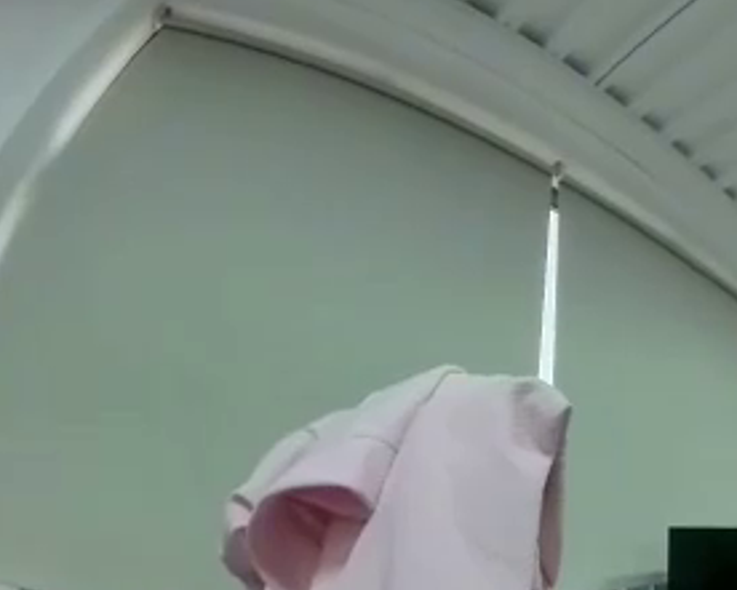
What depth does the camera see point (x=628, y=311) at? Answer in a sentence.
The distance between the lens and point (x=628, y=311) is 160.3 cm.
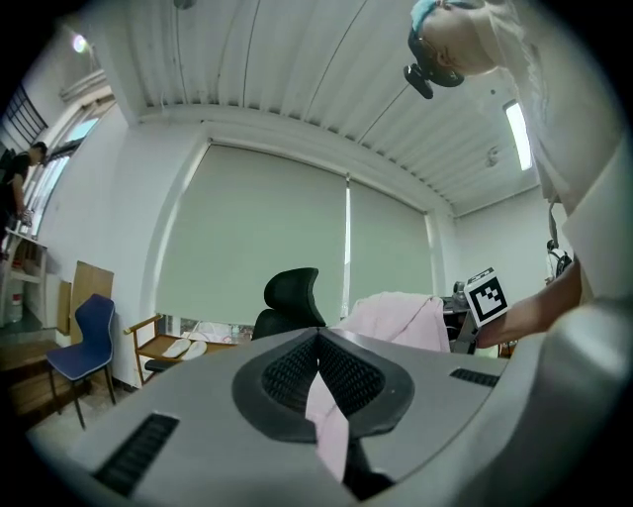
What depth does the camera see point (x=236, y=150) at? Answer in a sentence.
The distance between the lens and point (x=236, y=150) is 139.9 cm.
